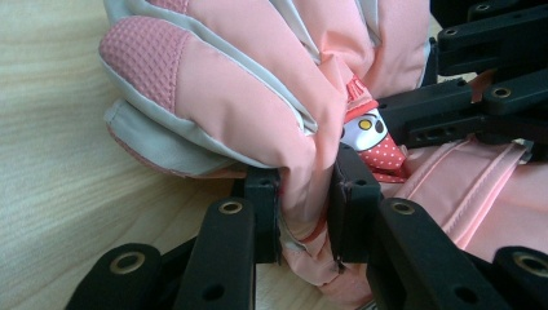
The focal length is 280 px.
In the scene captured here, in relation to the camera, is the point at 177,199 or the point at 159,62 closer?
the point at 159,62

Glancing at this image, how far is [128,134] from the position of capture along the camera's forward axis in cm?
7.1

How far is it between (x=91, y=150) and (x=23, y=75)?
0.038 meters

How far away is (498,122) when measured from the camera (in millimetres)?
92

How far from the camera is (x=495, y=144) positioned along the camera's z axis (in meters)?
0.098

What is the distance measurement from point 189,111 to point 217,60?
0.014 m

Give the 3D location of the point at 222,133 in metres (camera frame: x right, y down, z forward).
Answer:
(-0.013, -0.006, 0.071)

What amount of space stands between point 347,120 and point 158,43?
5.7cm

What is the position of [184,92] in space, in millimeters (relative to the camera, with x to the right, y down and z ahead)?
(-21, -15, 66)

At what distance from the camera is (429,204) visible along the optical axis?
83mm

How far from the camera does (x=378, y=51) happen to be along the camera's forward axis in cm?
8.8

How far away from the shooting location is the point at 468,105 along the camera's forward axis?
9.3 centimetres

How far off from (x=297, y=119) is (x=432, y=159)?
0.047m

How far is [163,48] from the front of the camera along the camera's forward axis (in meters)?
0.064

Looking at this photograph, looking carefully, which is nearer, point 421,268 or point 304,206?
point 421,268

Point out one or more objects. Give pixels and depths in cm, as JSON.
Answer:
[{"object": "glove", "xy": [259, 109], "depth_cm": 7.1}]

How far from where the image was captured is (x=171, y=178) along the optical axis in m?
0.119

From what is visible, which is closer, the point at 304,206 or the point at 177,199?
the point at 304,206
